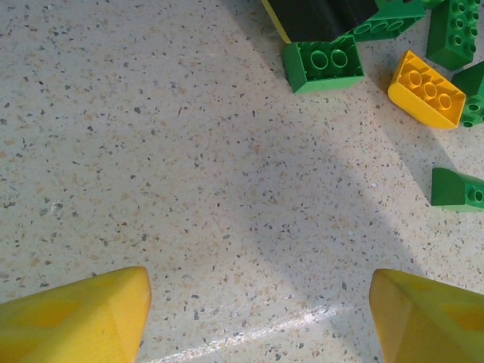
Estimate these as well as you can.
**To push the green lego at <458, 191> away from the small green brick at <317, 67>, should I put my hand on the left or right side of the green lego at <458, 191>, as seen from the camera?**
Left

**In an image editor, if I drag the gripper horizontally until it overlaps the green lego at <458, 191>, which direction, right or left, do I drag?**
Right

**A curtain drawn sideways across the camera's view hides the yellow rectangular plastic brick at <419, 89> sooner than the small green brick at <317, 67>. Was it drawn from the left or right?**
Right

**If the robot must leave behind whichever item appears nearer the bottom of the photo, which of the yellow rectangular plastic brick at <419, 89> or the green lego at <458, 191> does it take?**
The yellow rectangular plastic brick

